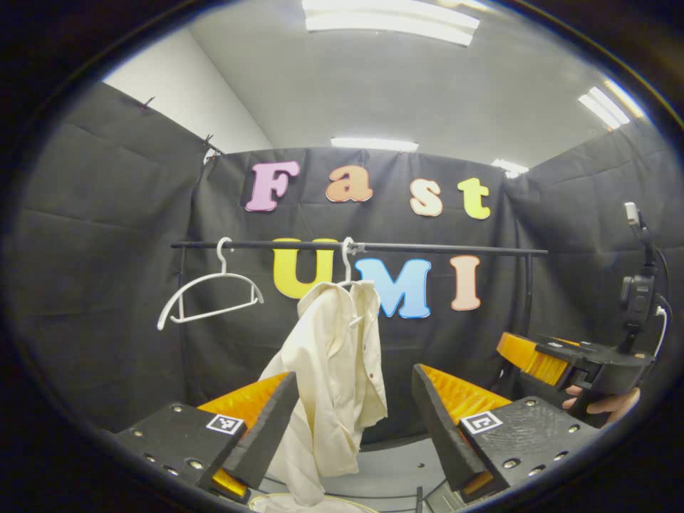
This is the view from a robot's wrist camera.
What's the depth of point (529, 211) in this frame? Round it. Tell me briefly. Close to 95 centimetres.
What distance is point (305, 376) from the camera at? Round it. Tell me briefly. Roughly 28 centimetres.
Check whether the distance from the camera to the cream shirt @ (335, 356) is below 20 centimetres. Answer yes or no. no
What's the z-distance of the black rail @ (439, 249) from the camera? Round it. Tell me briefly. The camera is 47 centimetres from the black rail @ (439, 249).
From where the camera is, is point (440, 333) the more distant one compared to point (338, 381)? Answer yes or no. yes
Which sits further from the lens, point (289, 185) or point (268, 359)? Tell me briefly. Point (289, 185) is further.
Quick one: depth of point (193, 224)? Round it. Tell me briefly. Maybe 114 centimetres.
How distant is the cream shirt @ (335, 356) from the black rail @ (439, 249)? Round it. Tell me briefly. roughly 33 centimetres
